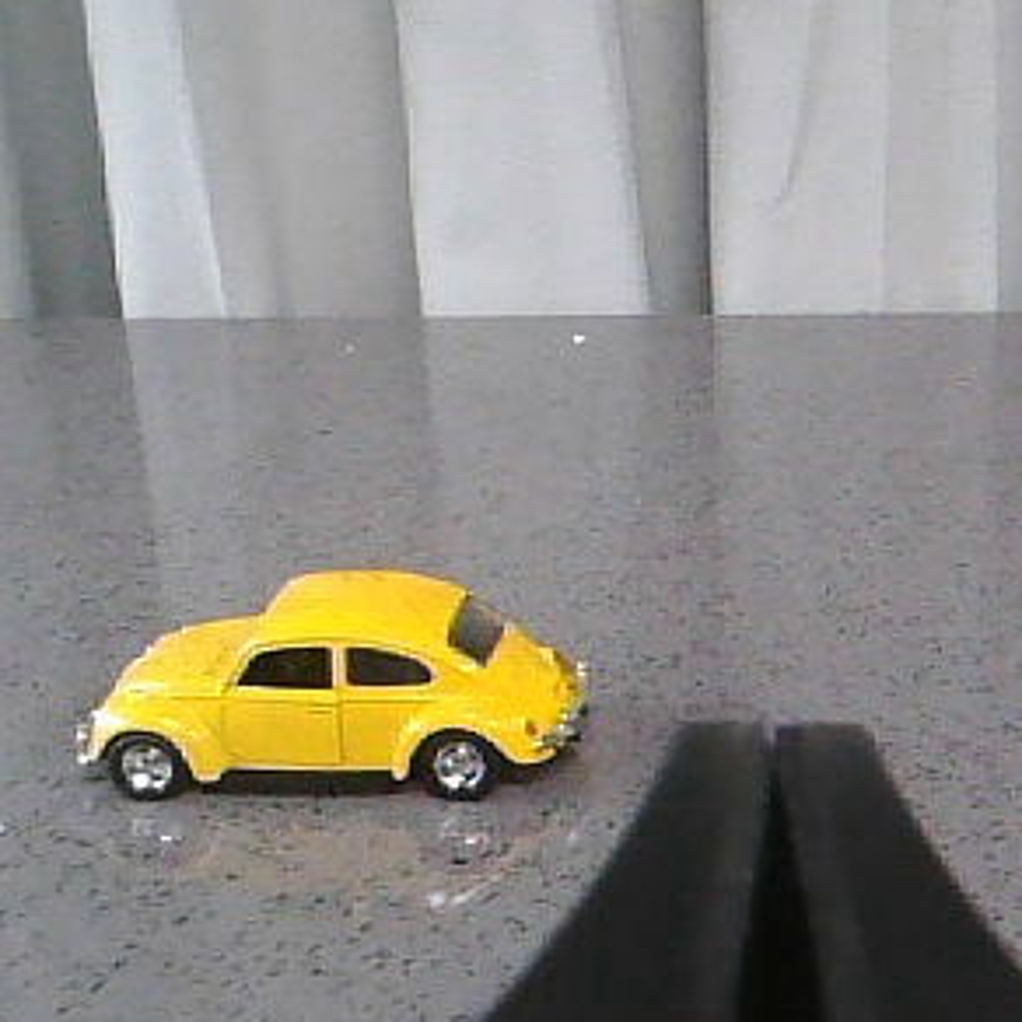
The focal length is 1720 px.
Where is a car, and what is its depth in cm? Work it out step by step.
Position in the image: (386, 673)
Opposite edges: (117, 685), (586, 685)
Apparent size = 586 - 117 = 469 px
Actual size ~ 10.5 cm
Distance from the camera = focal length * actual size / apparent size = 1720 * 10.5 / 469 = 38.5 cm
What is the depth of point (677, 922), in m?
0.086
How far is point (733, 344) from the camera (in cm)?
72.4
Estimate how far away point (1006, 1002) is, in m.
0.080
